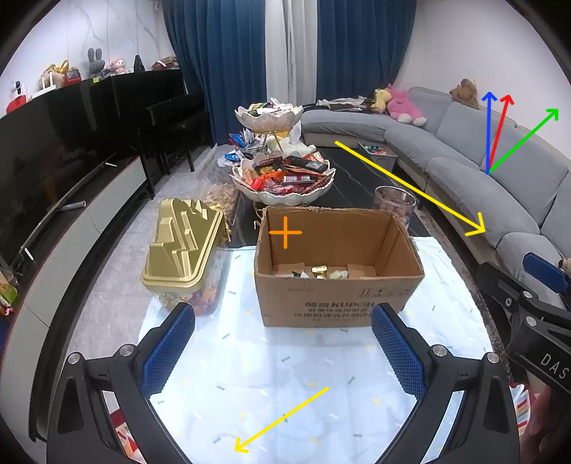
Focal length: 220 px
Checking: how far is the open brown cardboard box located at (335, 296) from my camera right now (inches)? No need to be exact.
11 inches

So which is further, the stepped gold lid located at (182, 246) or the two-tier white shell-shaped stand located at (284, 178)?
the two-tier white shell-shaped stand

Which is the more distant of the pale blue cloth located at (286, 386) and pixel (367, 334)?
pixel (367, 334)

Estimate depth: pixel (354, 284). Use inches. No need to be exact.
10 inches

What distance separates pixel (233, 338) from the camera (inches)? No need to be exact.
14 inches

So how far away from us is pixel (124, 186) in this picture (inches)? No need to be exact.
46 inches

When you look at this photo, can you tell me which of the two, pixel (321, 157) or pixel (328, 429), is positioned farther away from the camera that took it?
pixel (321, 157)

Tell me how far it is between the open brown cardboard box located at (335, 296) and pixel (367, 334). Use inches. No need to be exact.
5 inches

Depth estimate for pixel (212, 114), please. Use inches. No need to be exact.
86 inches

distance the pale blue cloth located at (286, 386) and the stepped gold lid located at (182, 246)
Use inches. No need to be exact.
11 inches

